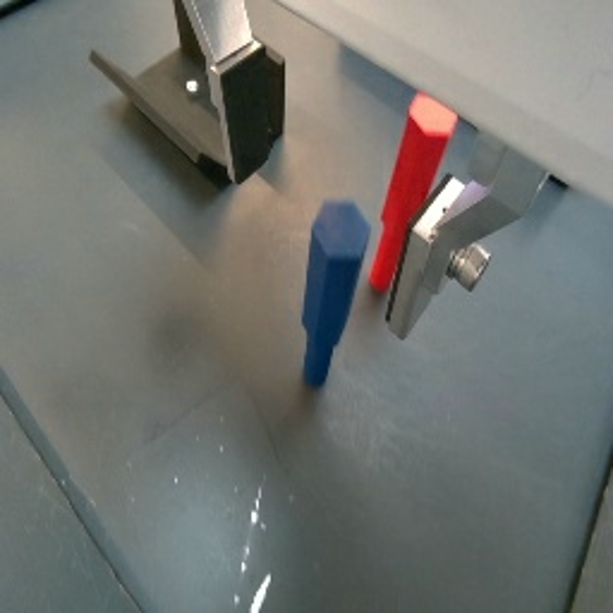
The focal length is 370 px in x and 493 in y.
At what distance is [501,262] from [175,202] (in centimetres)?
23.7

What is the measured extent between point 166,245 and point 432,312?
182 mm

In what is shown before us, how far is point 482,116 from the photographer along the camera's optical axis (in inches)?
2.67

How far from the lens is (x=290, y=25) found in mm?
368

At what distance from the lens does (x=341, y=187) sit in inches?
11.22

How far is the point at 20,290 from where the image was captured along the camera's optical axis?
235mm

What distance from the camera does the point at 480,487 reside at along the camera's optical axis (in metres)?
0.203

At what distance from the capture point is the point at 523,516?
0.199 metres

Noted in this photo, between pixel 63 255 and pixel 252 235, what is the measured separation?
0.414ft

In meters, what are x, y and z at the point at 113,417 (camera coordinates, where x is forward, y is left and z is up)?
(0.207, 0.104, -0.047)

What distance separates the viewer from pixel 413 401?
221 millimetres

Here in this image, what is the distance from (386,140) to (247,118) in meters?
0.184

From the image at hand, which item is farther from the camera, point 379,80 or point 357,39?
point 379,80

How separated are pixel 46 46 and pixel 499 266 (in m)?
0.407

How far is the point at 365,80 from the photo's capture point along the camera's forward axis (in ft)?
1.113

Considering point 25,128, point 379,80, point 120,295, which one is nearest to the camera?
point 120,295

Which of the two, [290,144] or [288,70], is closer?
[290,144]

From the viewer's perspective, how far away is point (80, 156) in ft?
0.929

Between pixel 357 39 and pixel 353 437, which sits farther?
pixel 353 437

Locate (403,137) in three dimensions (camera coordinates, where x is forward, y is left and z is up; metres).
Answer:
(0.180, -0.050, 0.061)

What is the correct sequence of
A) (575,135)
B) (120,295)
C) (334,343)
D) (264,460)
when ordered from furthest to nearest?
1. (120,295)
2. (264,460)
3. (334,343)
4. (575,135)

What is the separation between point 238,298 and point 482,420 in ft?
0.521

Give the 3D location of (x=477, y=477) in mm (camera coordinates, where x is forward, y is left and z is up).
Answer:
(205, -98, -71)
